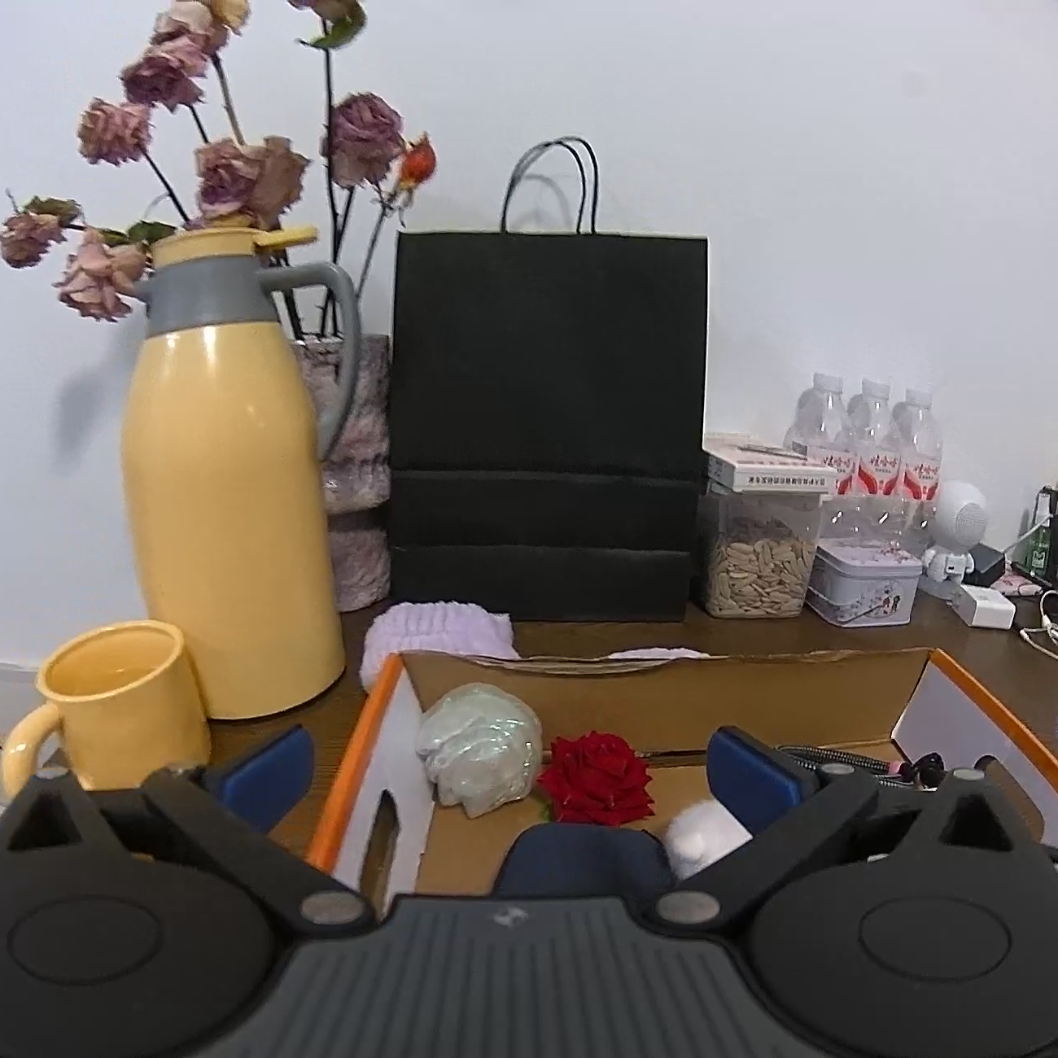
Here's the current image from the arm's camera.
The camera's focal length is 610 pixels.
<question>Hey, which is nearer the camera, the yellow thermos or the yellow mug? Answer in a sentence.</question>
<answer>I'd say the yellow mug.</answer>
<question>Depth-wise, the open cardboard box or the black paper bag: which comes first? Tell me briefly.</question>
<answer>Closer: the open cardboard box</answer>
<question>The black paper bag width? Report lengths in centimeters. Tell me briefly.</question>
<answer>Something like 25.3 cm.</answer>
